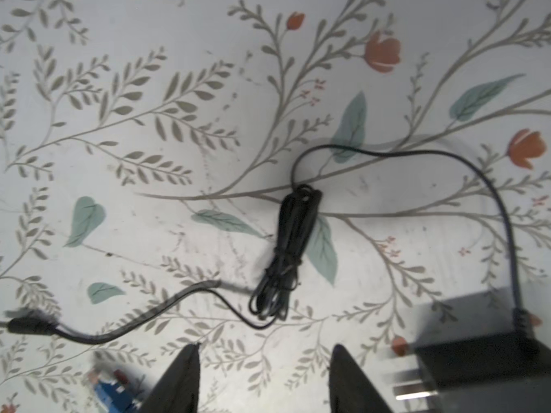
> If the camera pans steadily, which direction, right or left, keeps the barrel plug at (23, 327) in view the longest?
left
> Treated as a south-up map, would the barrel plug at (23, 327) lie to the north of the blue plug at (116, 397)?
no
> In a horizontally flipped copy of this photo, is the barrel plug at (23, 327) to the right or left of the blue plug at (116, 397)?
right
